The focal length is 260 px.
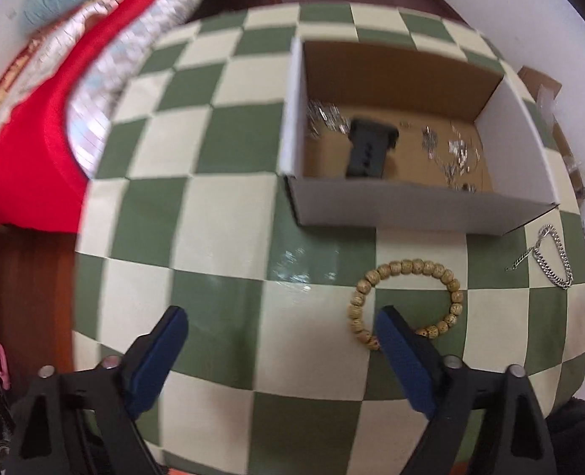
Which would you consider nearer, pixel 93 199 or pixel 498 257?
pixel 498 257

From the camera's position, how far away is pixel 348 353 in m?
0.16

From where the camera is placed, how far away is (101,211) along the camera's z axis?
0.20 metres

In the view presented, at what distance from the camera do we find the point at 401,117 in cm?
19.9

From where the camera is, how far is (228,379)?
15.9 cm

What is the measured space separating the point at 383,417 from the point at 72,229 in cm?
69.2

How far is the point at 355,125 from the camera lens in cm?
14.7

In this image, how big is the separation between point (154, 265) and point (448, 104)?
0.950 ft

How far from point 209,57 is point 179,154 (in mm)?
148

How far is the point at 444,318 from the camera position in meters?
0.15

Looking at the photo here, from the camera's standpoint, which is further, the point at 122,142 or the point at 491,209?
the point at 122,142

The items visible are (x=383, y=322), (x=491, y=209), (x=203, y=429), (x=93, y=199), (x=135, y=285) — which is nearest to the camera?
(x=383, y=322)

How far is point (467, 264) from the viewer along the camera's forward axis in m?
0.16

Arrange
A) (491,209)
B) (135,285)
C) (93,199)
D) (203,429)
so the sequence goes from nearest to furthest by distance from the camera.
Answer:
1. (491,209)
2. (203,429)
3. (135,285)
4. (93,199)

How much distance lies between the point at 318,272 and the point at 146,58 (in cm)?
38.2

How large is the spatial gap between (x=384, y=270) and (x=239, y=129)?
0.17 meters

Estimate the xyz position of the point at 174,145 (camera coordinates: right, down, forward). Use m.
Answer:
(-0.110, -0.087, 0.214)

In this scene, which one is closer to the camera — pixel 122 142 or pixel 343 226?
pixel 343 226

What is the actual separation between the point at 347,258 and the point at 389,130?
9.0 centimetres

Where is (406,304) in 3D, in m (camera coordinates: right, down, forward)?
(0.078, 0.046, 0.162)

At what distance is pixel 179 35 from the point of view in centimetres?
27.8

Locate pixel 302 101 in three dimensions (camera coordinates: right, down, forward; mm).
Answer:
(7, -90, 155)

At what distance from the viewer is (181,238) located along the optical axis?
189 mm
